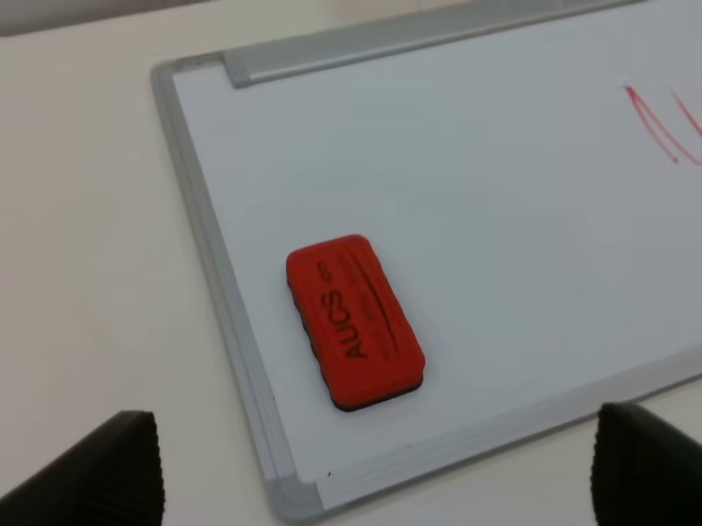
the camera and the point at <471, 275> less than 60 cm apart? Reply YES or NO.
YES
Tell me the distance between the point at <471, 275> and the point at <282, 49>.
It's about 26.4 cm.
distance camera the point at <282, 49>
56.1 cm.
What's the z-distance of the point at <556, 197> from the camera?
47.3 cm or so.
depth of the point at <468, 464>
35.8 cm from the camera.
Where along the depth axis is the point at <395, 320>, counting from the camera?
Roughly 38.9 cm from the viewpoint.
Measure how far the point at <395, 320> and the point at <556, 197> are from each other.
Looks like 16.6 cm.
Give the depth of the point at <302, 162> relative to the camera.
Around 49.0 cm.
